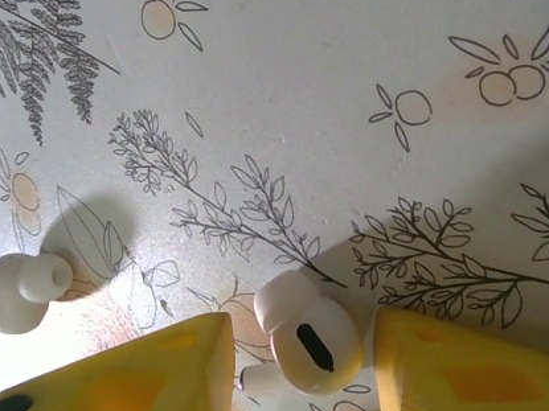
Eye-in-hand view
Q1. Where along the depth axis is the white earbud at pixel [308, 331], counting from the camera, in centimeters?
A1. 8.6 cm

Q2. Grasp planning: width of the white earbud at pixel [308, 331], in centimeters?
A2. 1.5 cm

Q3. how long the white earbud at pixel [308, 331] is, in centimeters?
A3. 2.2 cm

